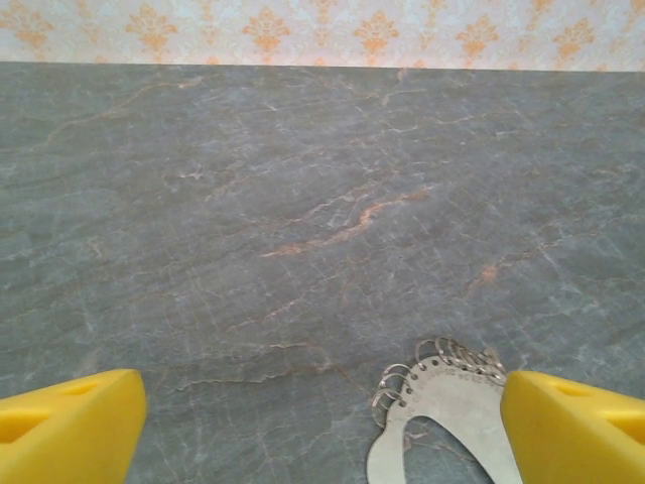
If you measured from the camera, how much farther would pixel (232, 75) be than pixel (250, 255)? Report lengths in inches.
It's 7.0 inches farther away.
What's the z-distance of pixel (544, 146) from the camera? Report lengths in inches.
I'd estimate 17.6 inches.
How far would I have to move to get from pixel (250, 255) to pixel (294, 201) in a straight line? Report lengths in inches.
Estimated: 2.9 inches.
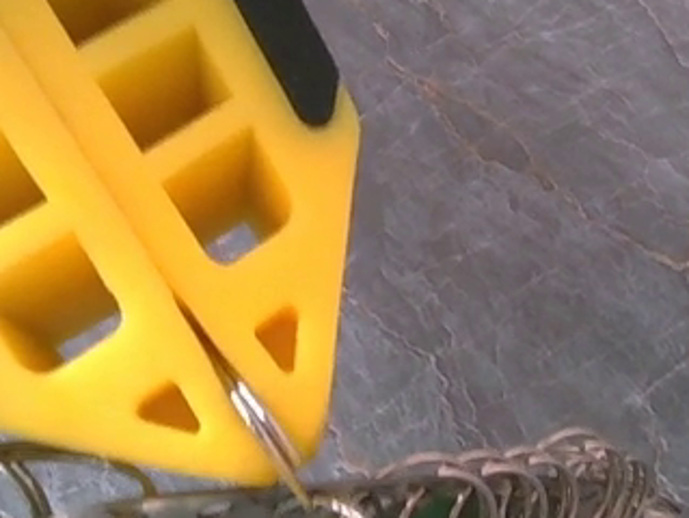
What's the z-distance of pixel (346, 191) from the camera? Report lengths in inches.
I'd estimate 3.5 inches.
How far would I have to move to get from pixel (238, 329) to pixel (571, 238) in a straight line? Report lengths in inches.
Estimated: 8.4 inches.
